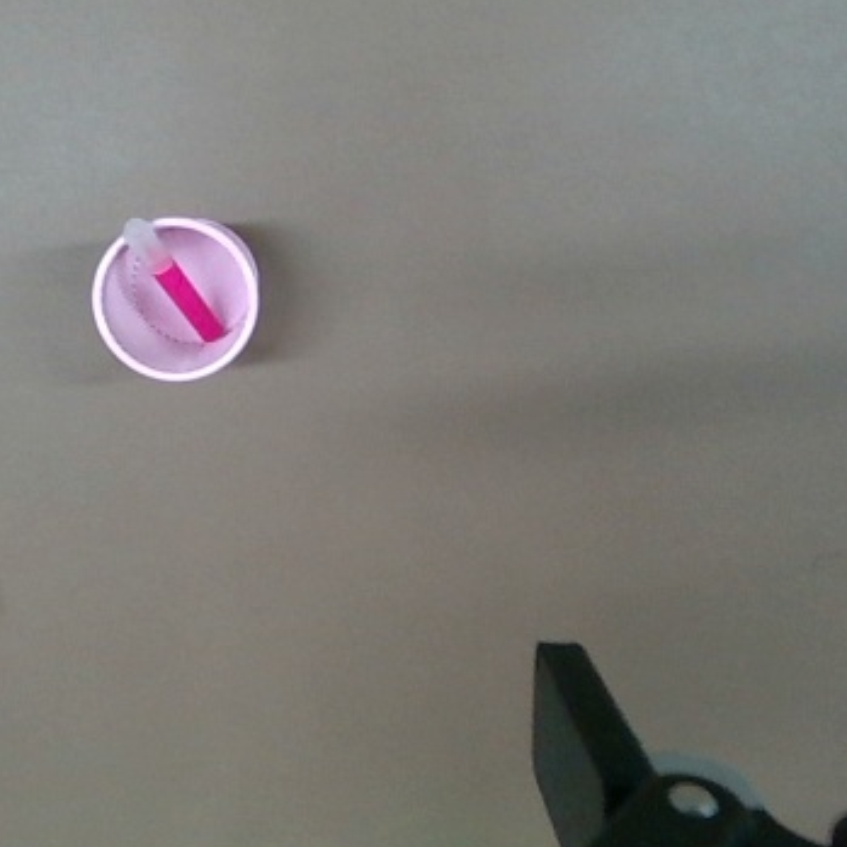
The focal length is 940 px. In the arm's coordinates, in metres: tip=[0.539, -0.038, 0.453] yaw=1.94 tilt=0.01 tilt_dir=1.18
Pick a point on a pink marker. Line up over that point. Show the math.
Pink marker: at (141, 236)
Where the gripper would land: (299, 375)
Error right in the picture ≈ -0.080 m
Error up in the picture ≈ 0.090 m
Picture right, in the arm's axes = (cos(yaw), sin(yaw)) = (cos(1.94), sin(1.94)) = (-0.361, 0.933)
Picture up, in the arm's axes = (-sin(yaw), cos(yaw)) = (-0.933, -0.361)
Move = error right × picture right + error up × picture up = -0.080 × (-0.361, 0.933) + 0.090 × (-0.933, -0.361) = (-0.055, -0.107) m
New position = tip + move = (0.539, -0.038) + (-0.055, -0.107) = (0.484, -0.145) m
Length of the move = √((-0.055)² + (-0.107)²) = 0.120 m
Lined up before the move (within 0.02 m)? 0.120 ≥ 0.02, so no
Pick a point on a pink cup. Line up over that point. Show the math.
Pink cup: at (146, 333)
Where the gripper would land: (299, 375)
Error right in the picture ≈ -0.094 m
Error up in the picture ≈ 0.032 m
Picture right, in the arm's axes = (cos(yaw), sin(yaw)) = (cos(1.94), sin(1.94)) = (-0.361, 0.933)
Picture up, in the arm's axes = (-sin(yaw), cos(yaw)) = (-0.933, -0.361)
Move = error right × picture right + error up × picture up = -0.094 × (-0.361, 0.933) + 0.032 × (-0.933, -0.361) = (0.004, -0.099) m
New position = tip + move = (0.539, -0.038) + (0.004, -0.099) = (0.543, -0.137) m
Length of the move = √(0.004² + (-0.099)²) = 0.099 m
Lined up before the move (within 0.02 m)? 0.099 ≥ 0.02, so no
